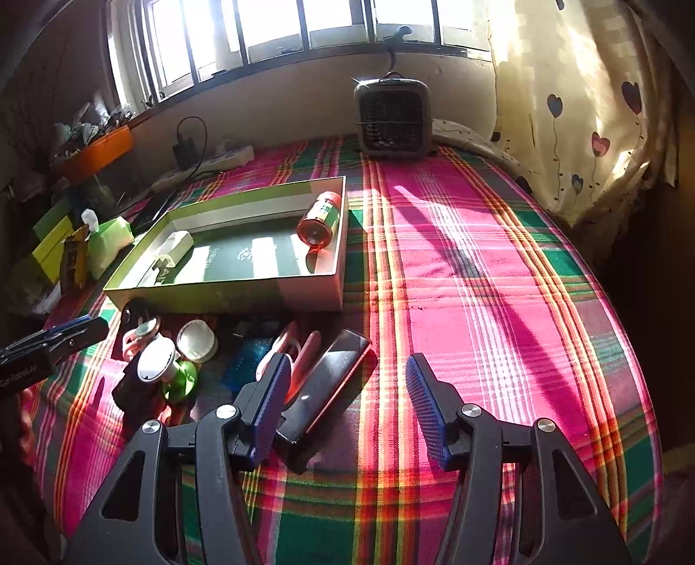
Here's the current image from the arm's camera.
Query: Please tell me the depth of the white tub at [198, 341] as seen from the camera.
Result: ~16.0 centimetres
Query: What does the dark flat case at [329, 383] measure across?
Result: ~1.9 centimetres
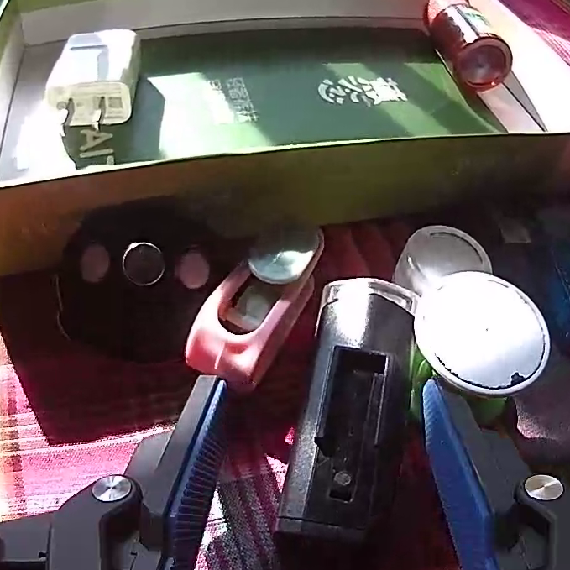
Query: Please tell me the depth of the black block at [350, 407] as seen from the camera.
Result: ~10.9 centimetres
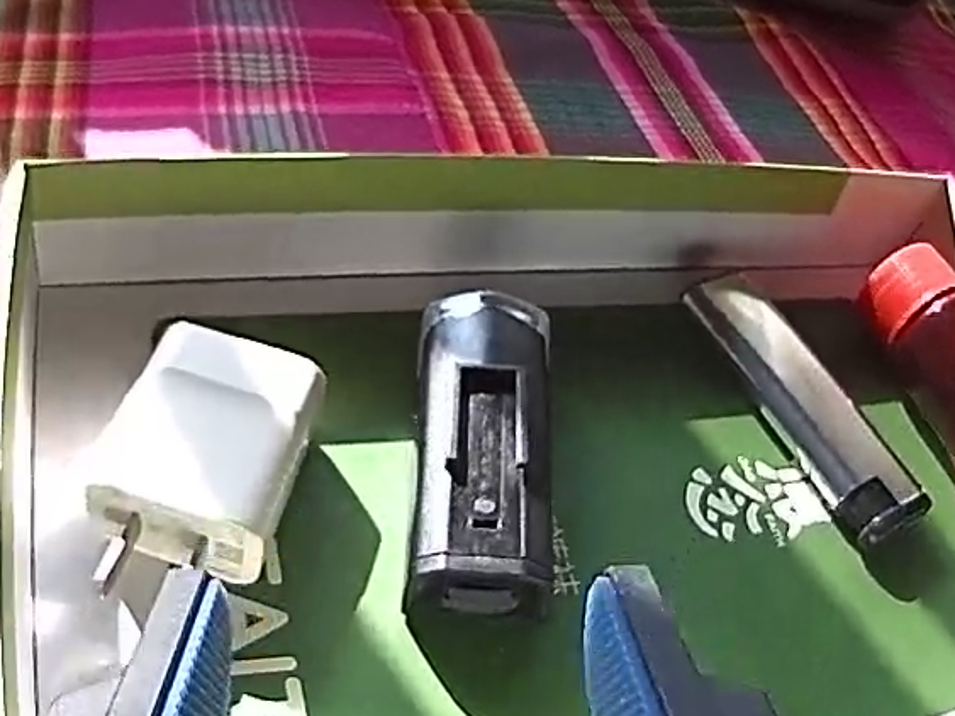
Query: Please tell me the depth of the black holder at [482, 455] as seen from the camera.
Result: ~18.6 centimetres
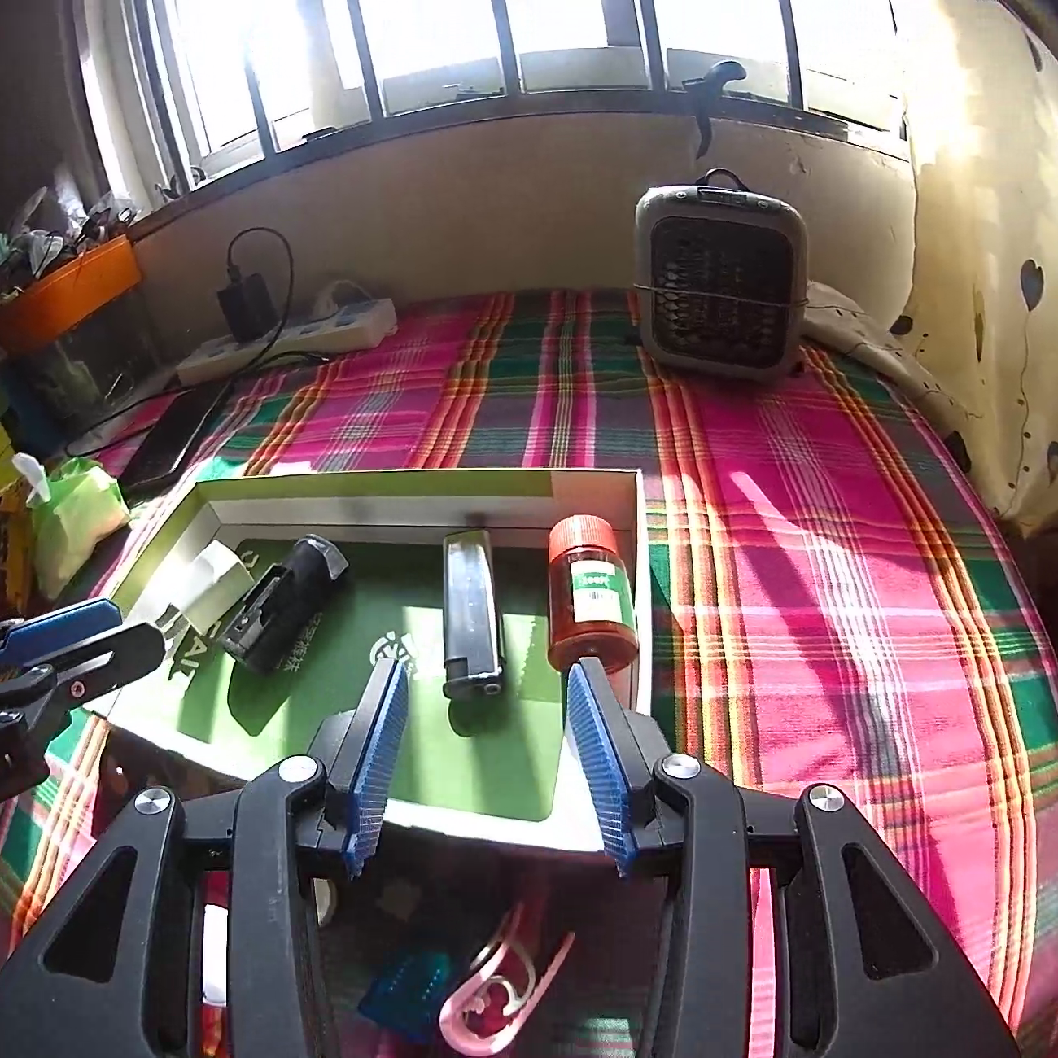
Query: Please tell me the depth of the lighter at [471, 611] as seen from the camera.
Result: ~19.1 centimetres
